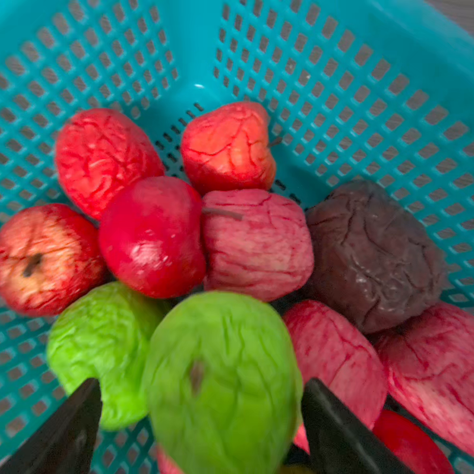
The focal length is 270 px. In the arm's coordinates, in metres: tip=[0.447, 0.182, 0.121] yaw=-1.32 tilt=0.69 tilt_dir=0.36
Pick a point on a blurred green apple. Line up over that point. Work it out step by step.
Blurred green apple: at (222, 381)
Where the gripper would land: (210, 390)
Gap right in the image ≈ 0.005 m
Gap up in the image ≈ 0.007 m
Image right, in the arm's axes = (cos(yaw), sin(yaw)) = (cos(-1.32), sin(-1.32)) = (0.248, -0.969)
Image up, in the arm's axes = (-sin(yaw), cos(yaw)) = (0.969, 0.248)
Move = gap right × image right + gap up × image up = 0.005 × (0.248, -0.969) + 0.007 × (0.969, 0.248) = (0.008, -0.003) m
Goal = tip + move = (0.447, 0.182) + (0.008, -0.003) = (0.455, 0.179) m
Length of the move = √(0.008² + (-0.003)²) = 0.009 m
Lined up already (within 0.02 m)? 0.009 < 0.02, so yes
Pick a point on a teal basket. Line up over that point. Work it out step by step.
Teal basket: at (456, 123)
Where the gripper would land: (210, 390)
Gap right in the image ≈ 0.105 m
Gap up in the image ≈ 0.101 m
Image right, in the arm's axes = (cos(yaw), sin(yaw)) = (cos(-1.32), sin(-1.32)) = (0.248, -0.969)
Image up, in the arm's axes = (-sin(yaw), cos(yaw)) = (0.969, 0.248)
Move = gap right × image right + gap up × image up = 0.105 × (0.248, -0.969) + 0.101 × (0.969, 0.248) = (0.124, -0.077) m
Goal = tip + move = (0.447, 0.182) + (0.124, -0.077) = (0.571, 0.105) m
Length of the move = √(0.124² + (-0.077)²) = 0.146 m
Lined up already (within 0.02 m)? 0.146 ≥ 0.02, so no
